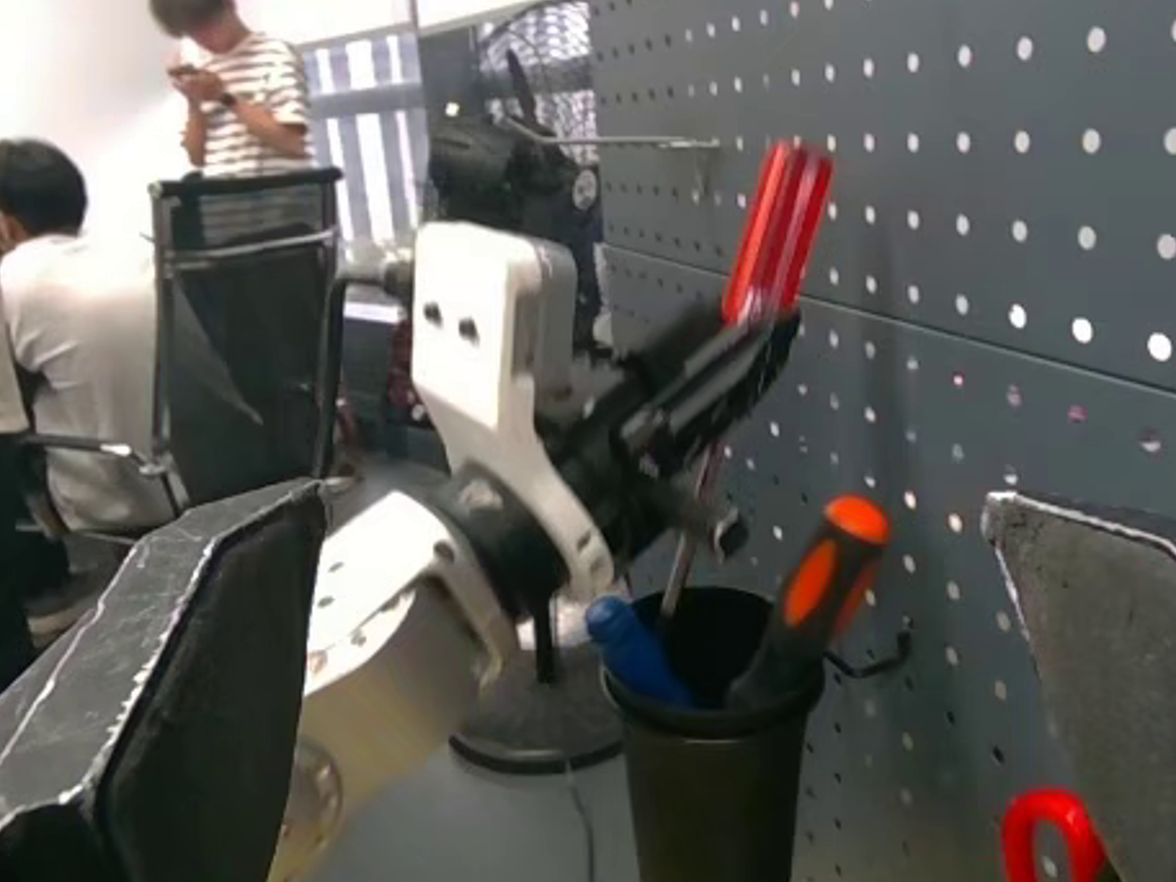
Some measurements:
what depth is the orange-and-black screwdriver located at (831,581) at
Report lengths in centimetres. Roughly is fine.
37 cm from the camera.

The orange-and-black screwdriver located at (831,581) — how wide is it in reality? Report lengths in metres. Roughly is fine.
It's about 0.03 m across.

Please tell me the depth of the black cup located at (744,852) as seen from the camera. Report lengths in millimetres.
397 mm.

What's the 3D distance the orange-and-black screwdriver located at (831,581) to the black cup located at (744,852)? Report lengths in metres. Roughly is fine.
Straight line: 0.12 m.

